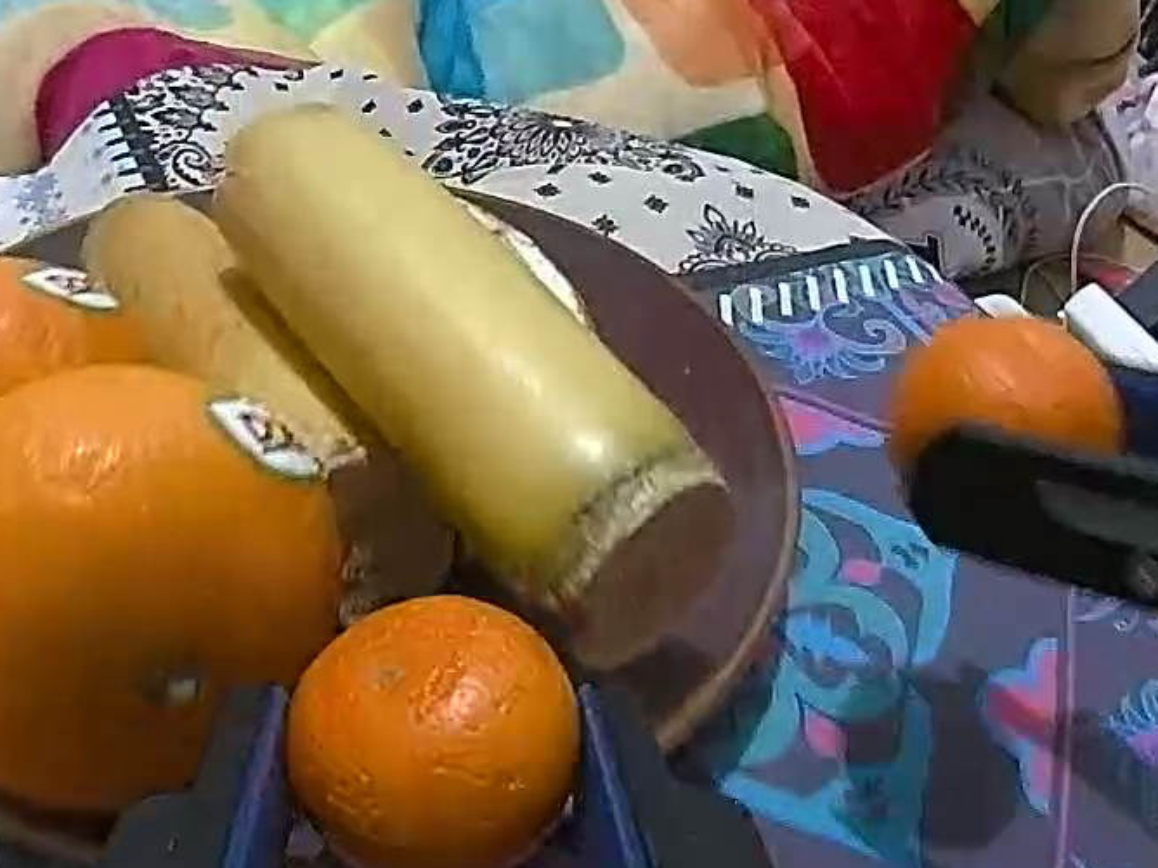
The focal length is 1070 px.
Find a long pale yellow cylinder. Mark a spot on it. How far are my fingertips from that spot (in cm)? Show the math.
Where the fingertips would meet: at (434, 715), depth ≈ 13.1 cm
Long pale yellow cylinder: at (572, 482), depth ≈ 14.0 cm
Ahead = object depth − fingertip depth = 14.0 − 13.1 = 0.9 cm
Right of the fingertips ≈ 1.8 cm
Down from the fingertips ≈ -2.9 cm
Total distance = √(ahead² + right² + down²) = √(0.9² + 1.8² + (-2.9)²) = 3.5 cm
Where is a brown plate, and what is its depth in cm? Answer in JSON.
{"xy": [640, 310], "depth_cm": 24.2}
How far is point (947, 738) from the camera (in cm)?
17.7
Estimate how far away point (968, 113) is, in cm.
63.1
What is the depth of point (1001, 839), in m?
0.160
